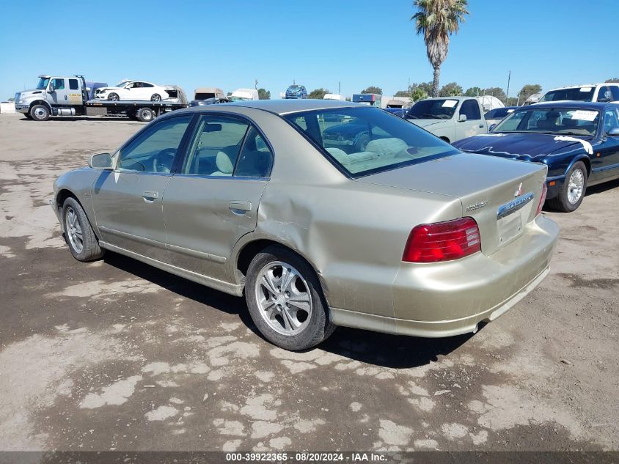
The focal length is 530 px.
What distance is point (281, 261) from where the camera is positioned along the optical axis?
10.9 ft

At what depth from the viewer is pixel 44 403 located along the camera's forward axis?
2.96 metres

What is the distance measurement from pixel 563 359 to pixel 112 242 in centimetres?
378

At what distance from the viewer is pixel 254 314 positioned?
3.62 m

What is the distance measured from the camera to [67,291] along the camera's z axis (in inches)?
182

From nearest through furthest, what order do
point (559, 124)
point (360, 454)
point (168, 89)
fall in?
point (360, 454)
point (559, 124)
point (168, 89)

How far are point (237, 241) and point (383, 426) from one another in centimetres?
150

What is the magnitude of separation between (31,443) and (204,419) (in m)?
0.84

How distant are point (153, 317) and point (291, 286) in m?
1.33

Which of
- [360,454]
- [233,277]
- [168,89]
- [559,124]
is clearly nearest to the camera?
[360,454]

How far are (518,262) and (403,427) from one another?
3.87 ft

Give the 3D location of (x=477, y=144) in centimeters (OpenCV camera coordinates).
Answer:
(233, -121, 732)

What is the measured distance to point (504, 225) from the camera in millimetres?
3144

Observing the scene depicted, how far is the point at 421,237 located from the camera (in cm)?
271

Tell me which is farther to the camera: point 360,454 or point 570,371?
point 570,371

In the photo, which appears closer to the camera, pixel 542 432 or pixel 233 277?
pixel 542 432

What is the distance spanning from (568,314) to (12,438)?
371 centimetres

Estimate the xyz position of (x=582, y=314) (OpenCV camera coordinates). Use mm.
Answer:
(2061, 620, 3971)

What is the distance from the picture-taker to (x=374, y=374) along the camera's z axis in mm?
3205

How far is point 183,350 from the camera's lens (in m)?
3.53

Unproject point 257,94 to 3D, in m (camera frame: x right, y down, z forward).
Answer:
(-3.82, -9.99, 38.38)

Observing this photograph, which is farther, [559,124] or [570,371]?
[559,124]

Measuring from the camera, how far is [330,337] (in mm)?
3728
